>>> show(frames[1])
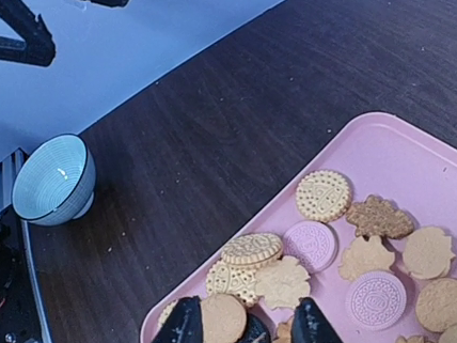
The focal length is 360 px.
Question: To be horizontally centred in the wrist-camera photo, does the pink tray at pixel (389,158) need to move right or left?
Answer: left

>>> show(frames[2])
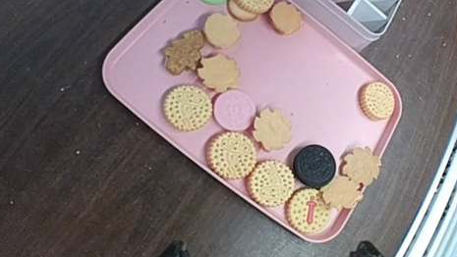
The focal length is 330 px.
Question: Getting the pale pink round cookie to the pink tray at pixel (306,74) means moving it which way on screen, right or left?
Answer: right

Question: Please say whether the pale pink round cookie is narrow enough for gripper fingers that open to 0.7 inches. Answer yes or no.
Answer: no

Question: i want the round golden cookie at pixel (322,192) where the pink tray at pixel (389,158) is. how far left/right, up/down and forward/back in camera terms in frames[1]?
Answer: 2.5 inches right, 1.0 inches up, 0.4 inches forward

